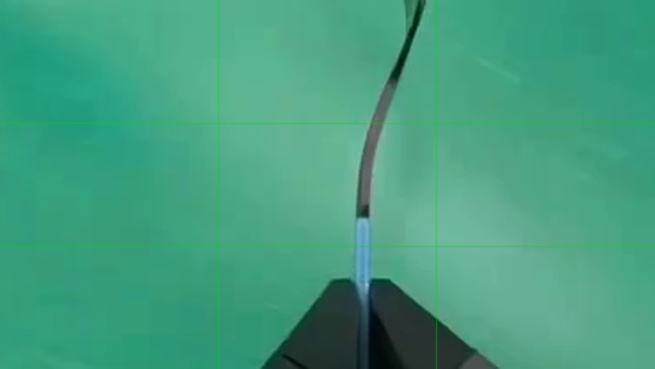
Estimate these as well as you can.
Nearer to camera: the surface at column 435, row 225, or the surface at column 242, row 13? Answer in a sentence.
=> Comparing the surface at column 435, row 225 and the surface at column 242, row 13, the smaller distance from the camera belongs to the surface at column 435, row 225.
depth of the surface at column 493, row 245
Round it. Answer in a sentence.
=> The z-distance from the camera to the surface at column 493, row 245 is 0.14 m.
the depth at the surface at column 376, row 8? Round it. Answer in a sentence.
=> From where the picture was taken, the surface at column 376, row 8 is about 0.17 m away.
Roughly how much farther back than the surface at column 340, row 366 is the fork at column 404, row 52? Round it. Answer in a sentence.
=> With the surface at column 340, row 366 set to zero depth, the fork at column 404, row 52 sits at 0.09 m.
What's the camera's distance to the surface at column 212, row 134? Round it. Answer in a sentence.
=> The camera's distance to the surface at column 212, row 134 comes out to 0.16 m.
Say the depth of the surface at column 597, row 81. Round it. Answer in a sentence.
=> The distance from the camera to the surface at column 597, row 81 is 0.15 m.
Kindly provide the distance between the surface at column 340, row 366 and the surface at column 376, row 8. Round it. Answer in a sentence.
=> Taking depth into account, the surface at column 340, row 366 and the surface at column 376, row 8 are 0.12 m apart.
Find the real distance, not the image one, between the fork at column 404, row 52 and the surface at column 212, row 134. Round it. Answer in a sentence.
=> From the fork at column 404, row 52 to the surface at column 212, row 134 it is 0.06 m.
